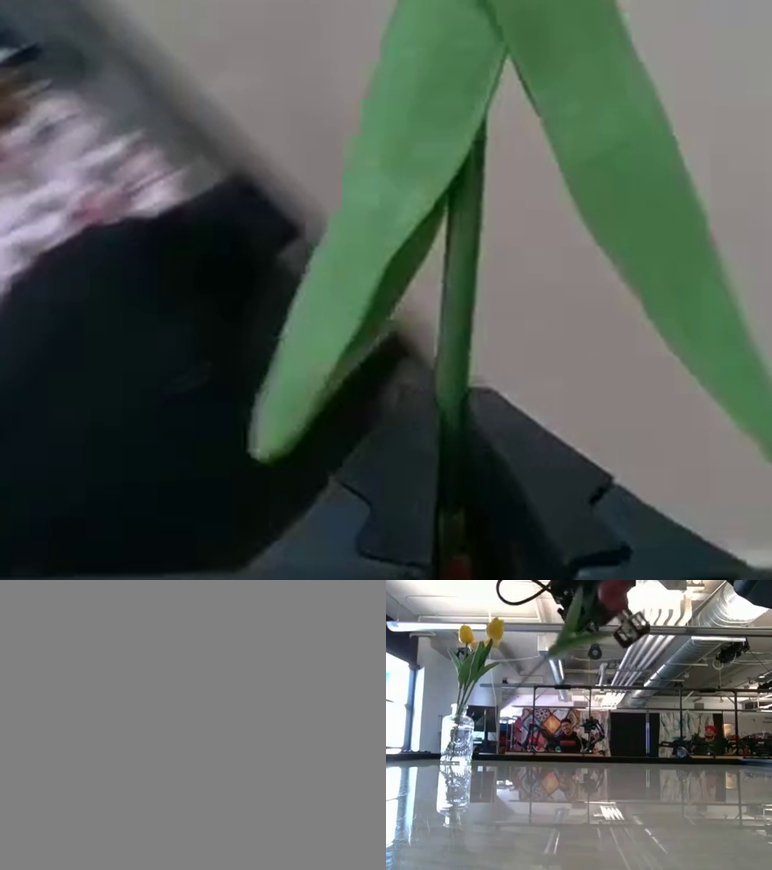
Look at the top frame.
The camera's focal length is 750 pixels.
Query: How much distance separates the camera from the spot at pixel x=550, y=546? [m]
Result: I'd estimate 0.06 meters.
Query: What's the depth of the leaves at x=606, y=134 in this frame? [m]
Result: I'd say 0.09 meters.
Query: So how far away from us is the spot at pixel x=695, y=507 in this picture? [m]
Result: 0.41 meters, roughly.
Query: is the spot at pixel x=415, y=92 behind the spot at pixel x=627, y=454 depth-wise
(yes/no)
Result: no
